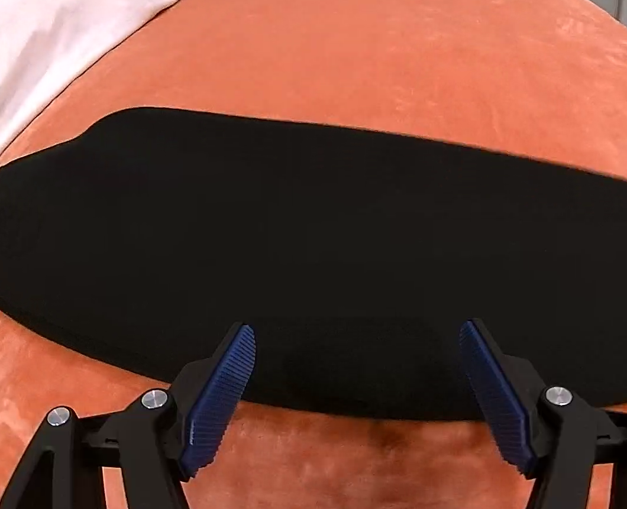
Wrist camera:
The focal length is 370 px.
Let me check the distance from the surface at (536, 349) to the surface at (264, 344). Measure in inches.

approx. 4.5 inches

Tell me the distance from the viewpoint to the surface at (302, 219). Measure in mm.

approx. 188 millimetres

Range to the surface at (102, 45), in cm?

approx. 64.7 centimetres

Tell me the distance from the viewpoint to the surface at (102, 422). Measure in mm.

approx. 77 millimetres

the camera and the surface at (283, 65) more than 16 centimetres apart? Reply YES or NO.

YES

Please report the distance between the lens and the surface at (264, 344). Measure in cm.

approx. 15.4 centimetres

